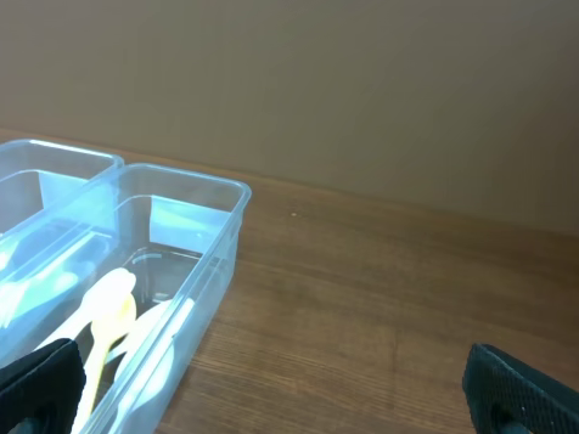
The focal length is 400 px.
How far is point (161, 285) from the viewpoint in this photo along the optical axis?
384 mm

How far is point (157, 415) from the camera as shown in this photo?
0.262 metres

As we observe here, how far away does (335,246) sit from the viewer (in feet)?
1.617

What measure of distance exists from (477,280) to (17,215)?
528 millimetres

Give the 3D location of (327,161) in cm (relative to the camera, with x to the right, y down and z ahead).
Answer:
(5.8, -8.6, 61.1)

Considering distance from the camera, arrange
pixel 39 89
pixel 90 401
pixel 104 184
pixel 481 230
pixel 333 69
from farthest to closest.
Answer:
pixel 39 89 → pixel 481 230 → pixel 333 69 → pixel 104 184 → pixel 90 401

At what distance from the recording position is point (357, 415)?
0.294 m

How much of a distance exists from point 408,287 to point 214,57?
41.0 cm

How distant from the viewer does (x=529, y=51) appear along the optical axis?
49.3 centimetres

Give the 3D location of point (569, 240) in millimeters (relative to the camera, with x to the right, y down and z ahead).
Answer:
(412, 34, 592)

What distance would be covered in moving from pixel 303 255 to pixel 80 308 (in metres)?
0.239

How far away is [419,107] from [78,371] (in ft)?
1.784

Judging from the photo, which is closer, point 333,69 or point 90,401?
point 90,401

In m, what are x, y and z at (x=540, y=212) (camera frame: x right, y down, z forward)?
(0.368, -0.007, 0.591)

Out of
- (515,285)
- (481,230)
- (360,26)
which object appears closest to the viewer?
(515,285)

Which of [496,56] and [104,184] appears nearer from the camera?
[104,184]

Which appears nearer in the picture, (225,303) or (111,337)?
(111,337)

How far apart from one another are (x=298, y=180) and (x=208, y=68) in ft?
0.712

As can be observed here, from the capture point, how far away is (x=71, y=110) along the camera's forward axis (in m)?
0.651

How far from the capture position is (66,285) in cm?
35.7

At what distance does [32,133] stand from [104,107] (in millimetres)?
163

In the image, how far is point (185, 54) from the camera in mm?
570

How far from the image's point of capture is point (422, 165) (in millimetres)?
588
